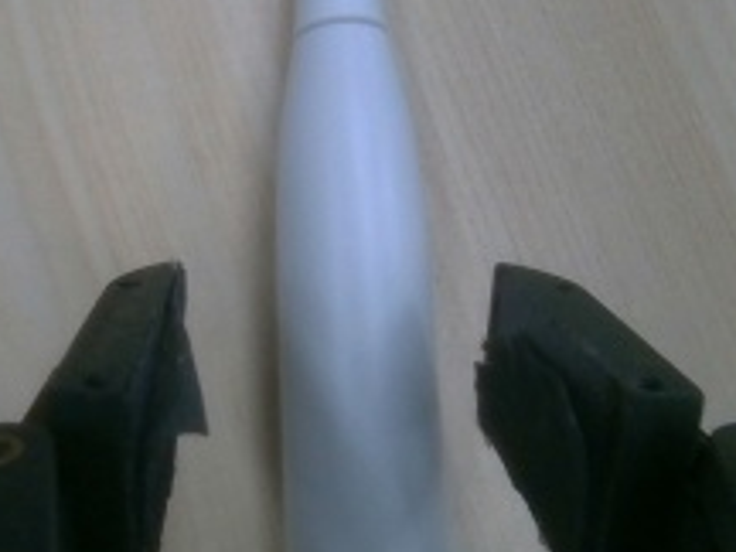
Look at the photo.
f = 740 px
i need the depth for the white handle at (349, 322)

Approximately 11.4 cm.

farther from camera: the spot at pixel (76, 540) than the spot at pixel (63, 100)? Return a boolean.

false

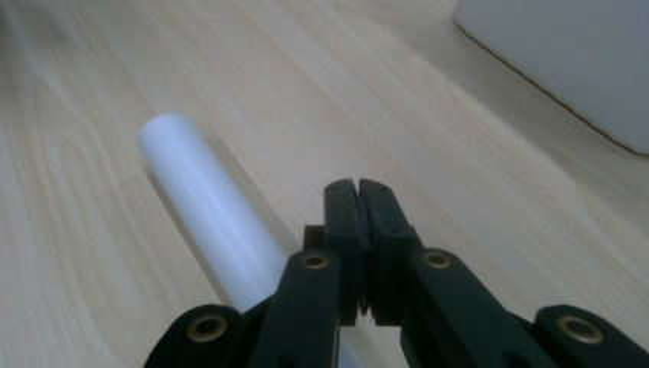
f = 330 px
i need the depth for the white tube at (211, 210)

Approximately 12.9 cm.

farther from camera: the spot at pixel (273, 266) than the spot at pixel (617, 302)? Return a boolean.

false

